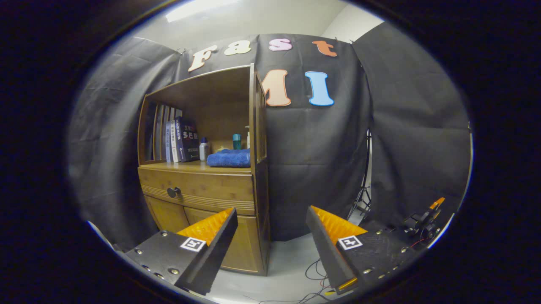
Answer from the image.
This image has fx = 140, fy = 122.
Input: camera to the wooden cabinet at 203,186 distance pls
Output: 38.1 cm.
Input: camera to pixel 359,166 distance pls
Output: 81.3 cm.
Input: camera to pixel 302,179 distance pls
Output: 78.4 cm.
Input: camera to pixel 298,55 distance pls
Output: 69.0 cm.
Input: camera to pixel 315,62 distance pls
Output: 69.6 cm.
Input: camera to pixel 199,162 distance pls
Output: 58.8 cm.
